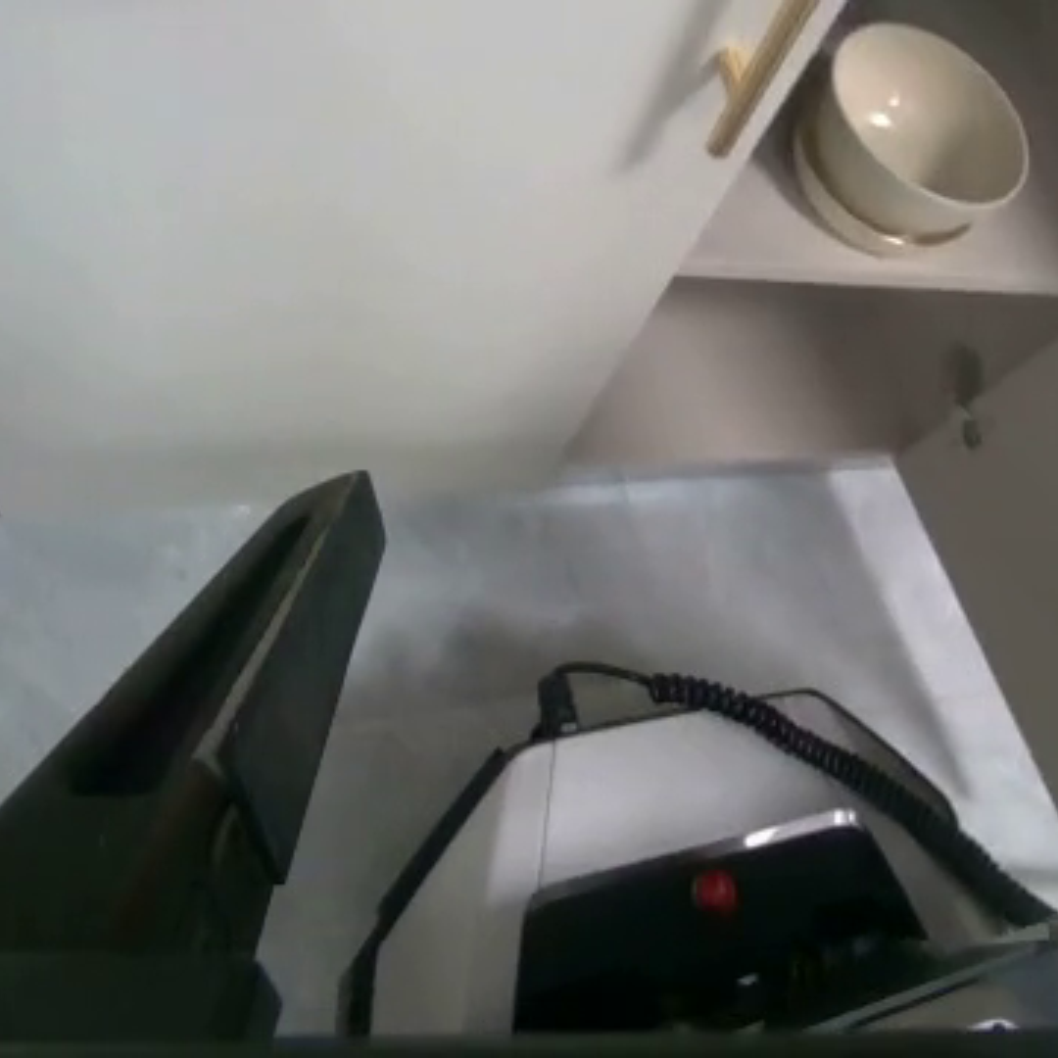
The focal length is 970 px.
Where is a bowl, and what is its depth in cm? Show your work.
Pixel: (918, 130)
Endpoints: (832, 56), (986, 210)
Apparent size = √((986 - 832)² + (210 - 56)²) = 218 px
Physical size ≈ 13.5 cm
Distance from the camera = focal length · physical size / apparent size = 970 · 13.5 / 218 = 60.1 cm
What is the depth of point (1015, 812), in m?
1.012
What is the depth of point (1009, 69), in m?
0.738
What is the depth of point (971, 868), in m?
0.704
